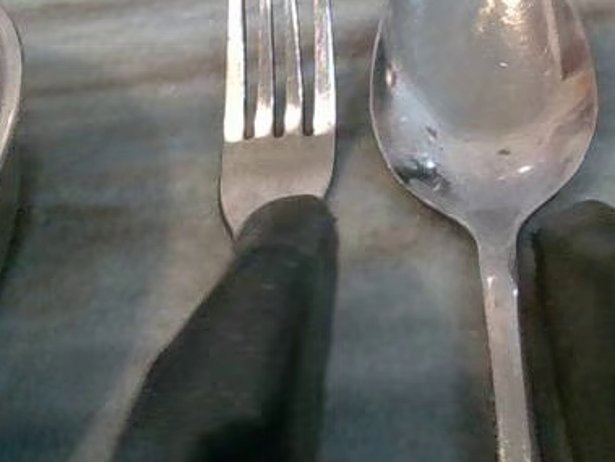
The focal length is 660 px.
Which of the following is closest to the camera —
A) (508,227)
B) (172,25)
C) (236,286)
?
(236,286)

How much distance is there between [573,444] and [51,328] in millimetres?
79

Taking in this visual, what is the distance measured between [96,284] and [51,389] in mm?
18

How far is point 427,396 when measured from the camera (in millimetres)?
86

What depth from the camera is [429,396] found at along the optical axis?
0.086 metres

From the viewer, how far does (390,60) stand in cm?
12.7

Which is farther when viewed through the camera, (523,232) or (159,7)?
(159,7)

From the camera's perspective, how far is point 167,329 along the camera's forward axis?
0.102 meters

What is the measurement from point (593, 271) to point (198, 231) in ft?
0.206

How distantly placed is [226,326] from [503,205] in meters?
0.058

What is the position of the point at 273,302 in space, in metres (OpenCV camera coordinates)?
(-0.004, 0.008, 0.078)

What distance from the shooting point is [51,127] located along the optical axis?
13.7 cm

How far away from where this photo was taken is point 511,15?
12.1cm

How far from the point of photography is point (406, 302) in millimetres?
95

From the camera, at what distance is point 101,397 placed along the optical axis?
0.322 feet

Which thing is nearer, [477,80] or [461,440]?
[461,440]

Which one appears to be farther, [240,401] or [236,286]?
[236,286]

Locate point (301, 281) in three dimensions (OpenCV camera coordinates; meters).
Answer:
(-0.001, 0.006, 0.085)

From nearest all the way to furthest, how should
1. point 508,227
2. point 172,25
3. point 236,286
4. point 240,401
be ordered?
point 240,401 → point 236,286 → point 508,227 → point 172,25

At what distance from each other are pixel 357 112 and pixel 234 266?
45 mm

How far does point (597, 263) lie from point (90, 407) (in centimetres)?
7.3

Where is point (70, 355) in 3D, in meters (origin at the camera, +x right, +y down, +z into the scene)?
(-0.036, 0.019, 0.104)

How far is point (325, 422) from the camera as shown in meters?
0.088
